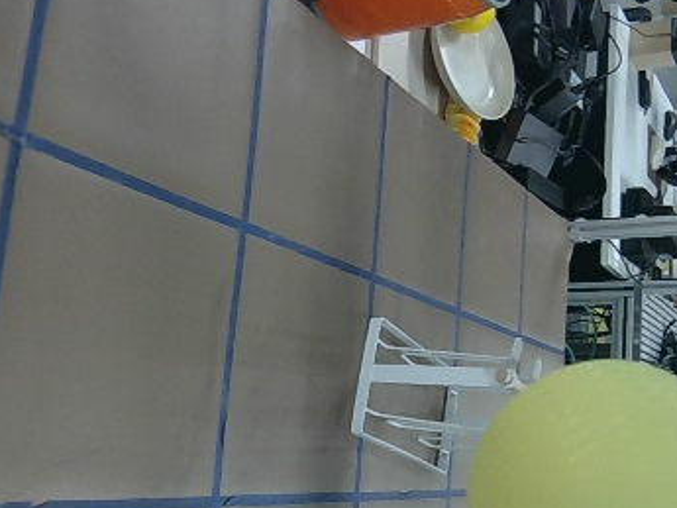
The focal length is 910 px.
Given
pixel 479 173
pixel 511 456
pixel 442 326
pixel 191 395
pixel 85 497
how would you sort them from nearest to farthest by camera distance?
pixel 511 456 < pixel 85 497 < pixel 191 395 < pixel 442 326 < pixel 479 173

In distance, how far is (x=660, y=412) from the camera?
0.478 ft

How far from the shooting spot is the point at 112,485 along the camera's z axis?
668 mm

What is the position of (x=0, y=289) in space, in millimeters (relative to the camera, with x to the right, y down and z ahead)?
(-214, 23, 598)

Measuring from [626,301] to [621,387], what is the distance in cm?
211.1

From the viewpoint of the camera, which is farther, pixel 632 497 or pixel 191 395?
pixel 191 395

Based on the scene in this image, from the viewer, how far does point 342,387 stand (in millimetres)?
947

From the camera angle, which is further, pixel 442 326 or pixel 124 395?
pixel 442 326

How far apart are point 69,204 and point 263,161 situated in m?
0.234

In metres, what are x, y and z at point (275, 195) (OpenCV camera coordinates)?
(-0.058, -0.054, 0.858)

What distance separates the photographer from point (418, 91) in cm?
124.5

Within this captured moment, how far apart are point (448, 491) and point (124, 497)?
0.582m

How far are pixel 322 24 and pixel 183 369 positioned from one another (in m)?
0.399

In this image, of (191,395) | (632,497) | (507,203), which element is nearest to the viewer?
(632,497)

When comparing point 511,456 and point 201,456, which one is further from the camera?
point 201,456

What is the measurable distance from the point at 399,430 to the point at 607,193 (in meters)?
1.108

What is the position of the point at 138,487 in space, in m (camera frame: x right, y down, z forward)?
(-0.150, 0.176, 0.691)

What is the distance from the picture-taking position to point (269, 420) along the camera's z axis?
836mm

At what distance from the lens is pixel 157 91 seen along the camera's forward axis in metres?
0.731

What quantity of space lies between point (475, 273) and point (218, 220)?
0.561m

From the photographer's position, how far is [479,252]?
127.2 centimetres

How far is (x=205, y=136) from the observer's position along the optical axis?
0.777 m

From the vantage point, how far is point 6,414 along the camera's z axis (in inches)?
23.46
